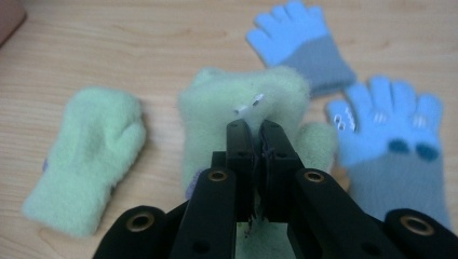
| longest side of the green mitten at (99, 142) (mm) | 110 |
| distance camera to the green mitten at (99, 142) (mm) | 180 |
